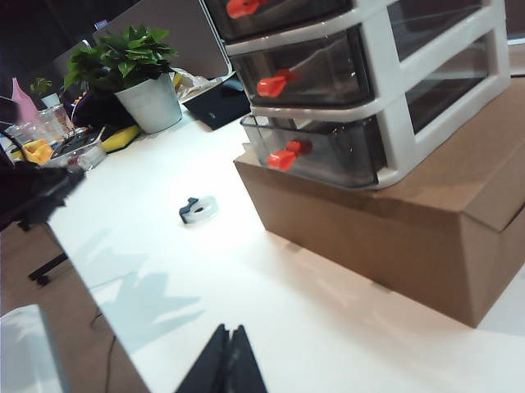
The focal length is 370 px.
teleop check: sideways distance from claw to the drawer at pixel (321, 73)?
[1] left by 38 millimetres [2] right by 38 millimetres
Answer: [2]
how far ahead of the gripper tips is the drawer at pixel (321, 73) along its axis
[1] 164 millimetres [2] 107 millimetres [3] 69 millimetres
Answer: [1]
